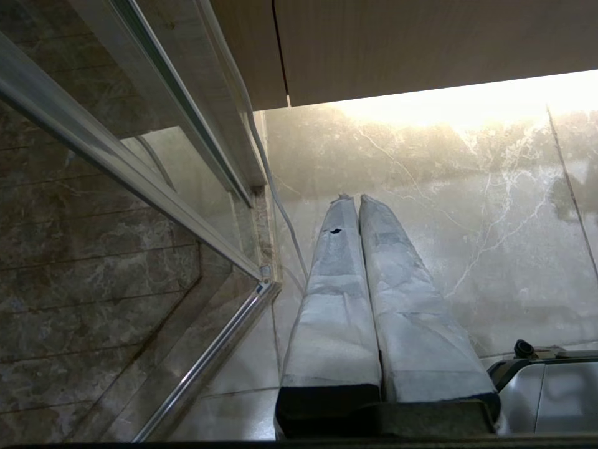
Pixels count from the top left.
1. Could you estimate how far pixel (40,324) is from the camera (inches)?
Close to 26.6 inches.
2. how much farther is pixel (258,229) compared to pixel (199,186)
(Unit: inches)
Depth difference is 12.5 inches.
3. Looking at this photo, what's the depth of pixel (52,308) (inches)?
Estimated at 26.9 inches.
4. Check if pixel (93,223) is closer to camera than pixel (311,37). Answer yes or no.
No.
5. What's the depth of pixel (226,80) in this frame (inches)?
It's roughly 16.8 inches from the lens.
6. Calculate the distance from pixel (40,324) to pixel (199,186). (Unit: inches)
Roughly 19.0 inches.
7. Tell me the distance between pixel (52,308) and pixel (258,229). (Unit: inches)
Roughly 14.3 inches.
